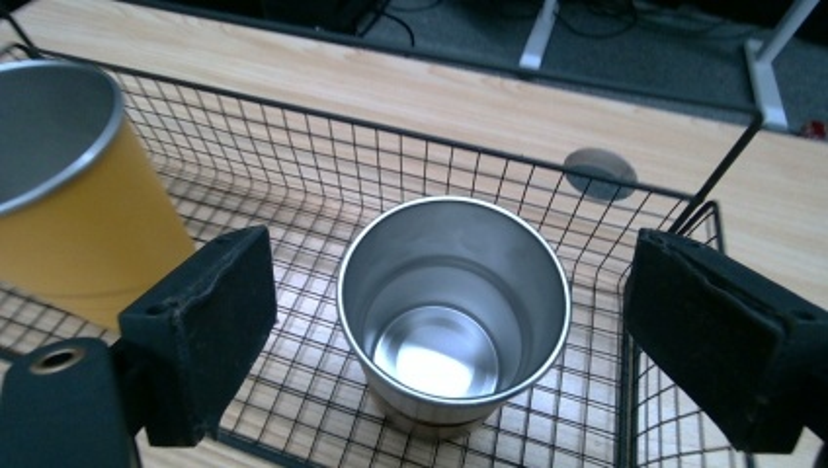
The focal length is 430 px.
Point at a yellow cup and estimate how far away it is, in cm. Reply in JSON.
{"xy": [96, 238], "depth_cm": 15.6}
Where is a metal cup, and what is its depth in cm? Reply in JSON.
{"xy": [452, 301], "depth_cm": 21.2}
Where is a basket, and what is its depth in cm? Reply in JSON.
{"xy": [239, 182], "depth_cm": 28.2}
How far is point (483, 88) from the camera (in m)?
0.343
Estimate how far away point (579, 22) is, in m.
1.600
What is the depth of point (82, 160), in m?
0.136
